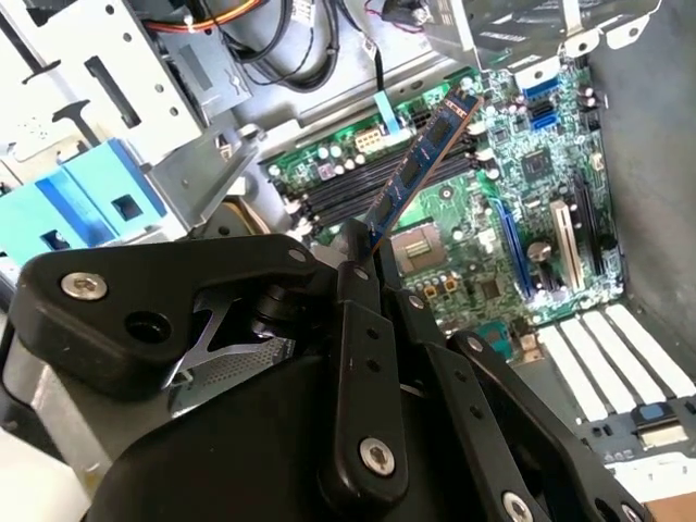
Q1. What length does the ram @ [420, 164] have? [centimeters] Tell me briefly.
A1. In real life, the ram @ [420, 164] is about 5.4 cm long.

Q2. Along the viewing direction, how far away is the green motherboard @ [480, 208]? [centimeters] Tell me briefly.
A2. The camera sees the green motherboard @ [480, 208] at a depth of 35.4 cm.

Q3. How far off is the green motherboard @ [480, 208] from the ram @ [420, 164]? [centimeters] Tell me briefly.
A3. The Euclidean distance from the ram @ [420, 164] to the green motherboard @ [480, 208] measures 23.0 cm.

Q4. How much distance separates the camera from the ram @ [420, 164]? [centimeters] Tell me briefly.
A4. Looking through the camera, the ram @ [420, 164] is about 14.1 cm away.

